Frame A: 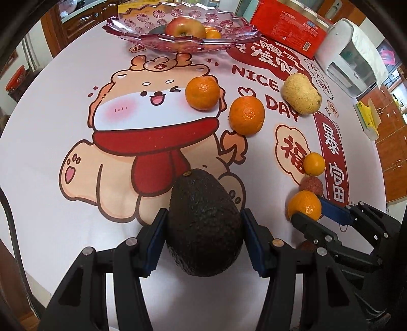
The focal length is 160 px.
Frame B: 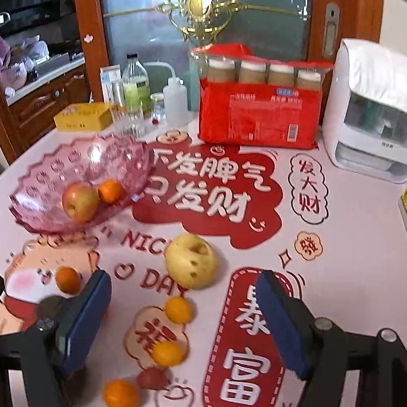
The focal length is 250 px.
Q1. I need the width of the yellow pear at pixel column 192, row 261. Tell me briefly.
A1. Something like 0.077 meters.

